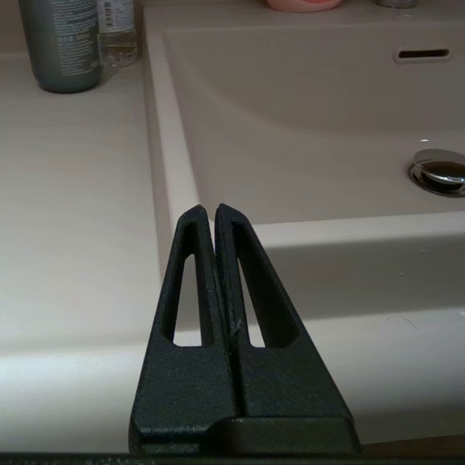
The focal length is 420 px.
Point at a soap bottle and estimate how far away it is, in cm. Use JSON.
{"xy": [59, 21], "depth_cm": 38.5}
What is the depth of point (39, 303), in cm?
23.1
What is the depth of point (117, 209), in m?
0.294
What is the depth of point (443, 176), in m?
0.419
